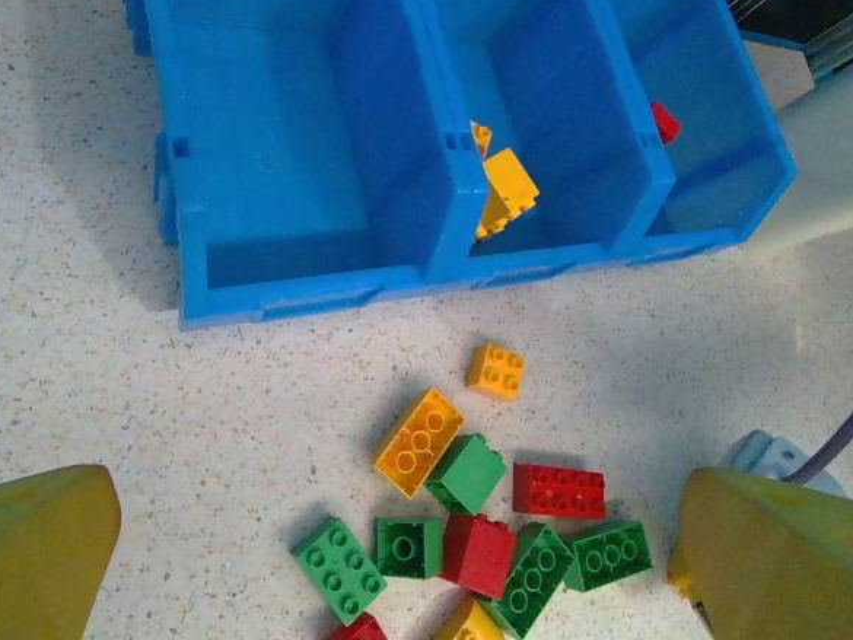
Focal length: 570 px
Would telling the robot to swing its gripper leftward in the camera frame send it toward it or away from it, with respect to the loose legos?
away from it
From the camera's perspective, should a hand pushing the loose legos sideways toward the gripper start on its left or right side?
right
